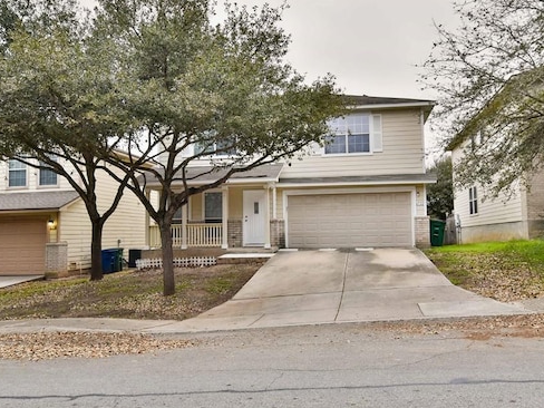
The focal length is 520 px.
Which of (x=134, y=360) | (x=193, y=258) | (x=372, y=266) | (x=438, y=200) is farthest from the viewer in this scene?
(x=438, y=200)

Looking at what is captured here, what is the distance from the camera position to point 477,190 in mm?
24782

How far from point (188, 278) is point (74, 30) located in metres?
7.78

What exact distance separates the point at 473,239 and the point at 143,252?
1612cm

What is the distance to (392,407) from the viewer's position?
4.79m

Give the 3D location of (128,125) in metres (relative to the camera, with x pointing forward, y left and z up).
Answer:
(10.22, 2.79, 1.53)

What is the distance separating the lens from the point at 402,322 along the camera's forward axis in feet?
30.1

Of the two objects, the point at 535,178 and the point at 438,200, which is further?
the point at 438,200

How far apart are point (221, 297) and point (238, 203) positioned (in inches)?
298

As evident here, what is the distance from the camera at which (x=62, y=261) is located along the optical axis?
21.0 metres

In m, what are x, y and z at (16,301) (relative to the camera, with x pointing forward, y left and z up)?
(14.90, 7.21, -2.75)

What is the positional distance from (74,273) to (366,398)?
19.1 meters

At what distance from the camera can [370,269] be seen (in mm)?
14861

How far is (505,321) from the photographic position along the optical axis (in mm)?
8743

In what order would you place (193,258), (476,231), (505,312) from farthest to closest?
1. (476,231)
2. (193,258)
3. (505,312)

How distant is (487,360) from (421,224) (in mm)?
13429

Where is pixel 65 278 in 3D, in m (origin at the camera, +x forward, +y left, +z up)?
(20.92, 8.20, -2.94)

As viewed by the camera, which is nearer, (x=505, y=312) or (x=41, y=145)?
(x=505, y=312)

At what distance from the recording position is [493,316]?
9.12m

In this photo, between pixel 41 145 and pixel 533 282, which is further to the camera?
pixel 41 145

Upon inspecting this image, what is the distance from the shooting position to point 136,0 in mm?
12741

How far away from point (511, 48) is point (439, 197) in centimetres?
2457

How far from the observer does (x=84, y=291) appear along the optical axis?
15.2 meters
